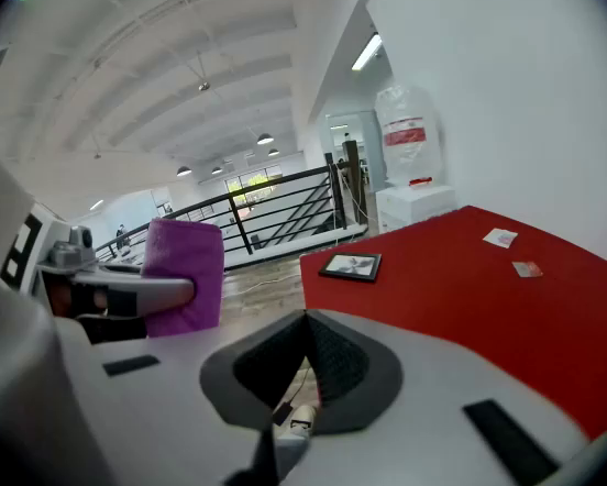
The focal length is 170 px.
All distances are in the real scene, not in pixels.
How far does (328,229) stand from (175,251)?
101.79 inches

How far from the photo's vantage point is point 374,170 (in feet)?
14.288

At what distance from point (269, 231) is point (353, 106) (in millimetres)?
3961

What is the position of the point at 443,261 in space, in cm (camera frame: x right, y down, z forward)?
(36.3, 5.4, 35.9)

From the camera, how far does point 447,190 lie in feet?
1.922

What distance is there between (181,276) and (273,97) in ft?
17.439

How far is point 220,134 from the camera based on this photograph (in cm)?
448.7

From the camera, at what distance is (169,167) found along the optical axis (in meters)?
4.533

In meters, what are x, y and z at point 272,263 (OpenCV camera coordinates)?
(-0.433, 0.285, 2.285)

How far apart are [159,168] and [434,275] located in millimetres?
7209

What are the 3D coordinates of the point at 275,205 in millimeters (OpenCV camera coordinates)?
(-441, -593, 2535)

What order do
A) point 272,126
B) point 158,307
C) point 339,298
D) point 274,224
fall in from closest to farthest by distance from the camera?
point 158,307 < point 339,298 < point 274,224 < point 272,126

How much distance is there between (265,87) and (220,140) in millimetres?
2445

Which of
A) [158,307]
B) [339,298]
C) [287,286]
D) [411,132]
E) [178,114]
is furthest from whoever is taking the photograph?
[178,114]

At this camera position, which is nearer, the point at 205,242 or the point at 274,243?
the point at 205,242

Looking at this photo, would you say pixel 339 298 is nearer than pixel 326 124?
Yes

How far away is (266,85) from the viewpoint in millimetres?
3041

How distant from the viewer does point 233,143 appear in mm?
4647

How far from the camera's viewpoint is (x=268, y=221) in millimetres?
2576

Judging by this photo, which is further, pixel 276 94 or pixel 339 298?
pixel 276 94

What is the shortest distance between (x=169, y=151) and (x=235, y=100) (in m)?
3.089

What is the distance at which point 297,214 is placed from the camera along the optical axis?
2.609 m

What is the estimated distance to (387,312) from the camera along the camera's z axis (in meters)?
0.297
